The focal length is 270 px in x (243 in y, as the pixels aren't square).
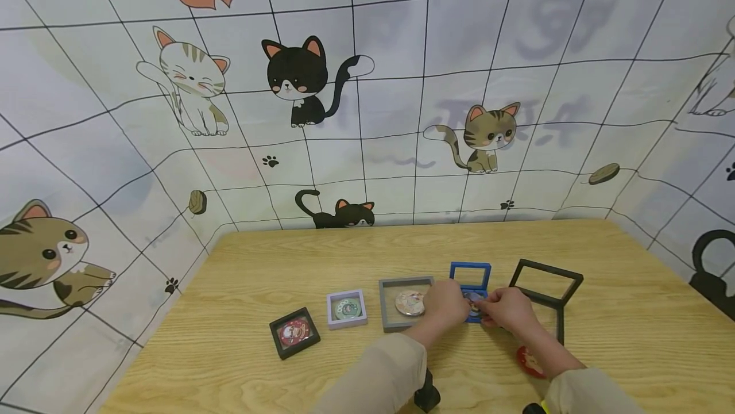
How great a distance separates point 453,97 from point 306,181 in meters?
0.364

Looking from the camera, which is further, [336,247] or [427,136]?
[336,247]

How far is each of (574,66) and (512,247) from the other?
1.336 ft

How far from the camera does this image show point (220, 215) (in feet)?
2.244

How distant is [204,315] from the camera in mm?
530

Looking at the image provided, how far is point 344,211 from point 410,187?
182 mm

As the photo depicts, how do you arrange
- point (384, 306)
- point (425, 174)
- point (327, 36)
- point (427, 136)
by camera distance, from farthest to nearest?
point (425, 174) > point (427, 136) > point (384, 306) > point (327, 36)

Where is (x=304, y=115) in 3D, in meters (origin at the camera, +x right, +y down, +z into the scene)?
(-0.114, -0.201, 0.531)

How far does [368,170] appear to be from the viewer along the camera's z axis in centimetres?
62.3

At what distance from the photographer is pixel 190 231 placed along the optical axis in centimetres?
59.9

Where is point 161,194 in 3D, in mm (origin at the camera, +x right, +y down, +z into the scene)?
(-385, -30, 522)

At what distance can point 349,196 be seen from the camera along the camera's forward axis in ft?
2.224

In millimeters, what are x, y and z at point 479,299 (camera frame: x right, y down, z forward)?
(205, 178, 479)

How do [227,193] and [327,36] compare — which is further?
[227,193]

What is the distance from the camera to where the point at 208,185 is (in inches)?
24.88

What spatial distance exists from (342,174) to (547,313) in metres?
0.497

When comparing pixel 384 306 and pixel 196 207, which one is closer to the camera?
pixel 384 306

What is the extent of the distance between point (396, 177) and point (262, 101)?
327 mm

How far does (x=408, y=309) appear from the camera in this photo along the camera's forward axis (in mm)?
494

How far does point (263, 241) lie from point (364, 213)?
272mm

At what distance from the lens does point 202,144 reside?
55.5 centimetres

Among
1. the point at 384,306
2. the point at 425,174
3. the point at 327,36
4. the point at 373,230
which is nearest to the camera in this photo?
the point at 327,36

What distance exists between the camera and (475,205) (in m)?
0.690
